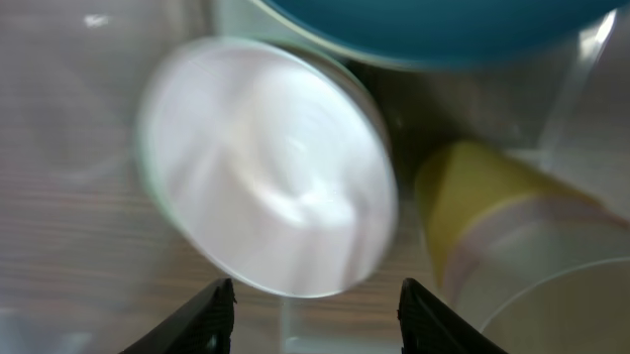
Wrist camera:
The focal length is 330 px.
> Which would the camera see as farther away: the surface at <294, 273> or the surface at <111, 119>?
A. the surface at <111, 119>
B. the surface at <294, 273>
A.
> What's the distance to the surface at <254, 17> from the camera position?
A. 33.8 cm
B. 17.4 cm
B.
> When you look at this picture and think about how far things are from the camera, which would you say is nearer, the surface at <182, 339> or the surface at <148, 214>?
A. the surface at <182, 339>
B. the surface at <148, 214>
A.
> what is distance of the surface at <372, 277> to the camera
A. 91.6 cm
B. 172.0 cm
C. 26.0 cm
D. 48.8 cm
C.
